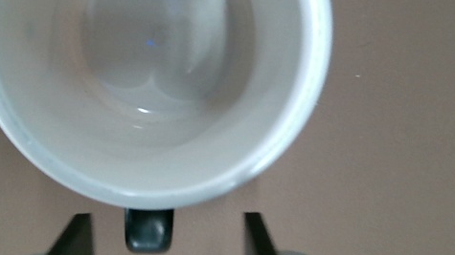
How far past the fingertips, in the pointing direction, is the mug at (148, 34)? (Unit: cm) -> 2.4
how much do we shift the wrist sideways to center the fingers on the mug at (148, 34)
(Unit: cm) Use signs: + is right. -> -1.1
In the gripper's own coordinates, how far up or down is the mug at (148, 34) from its approach axis? (Unit: cm) Positive means down. -> -8.6
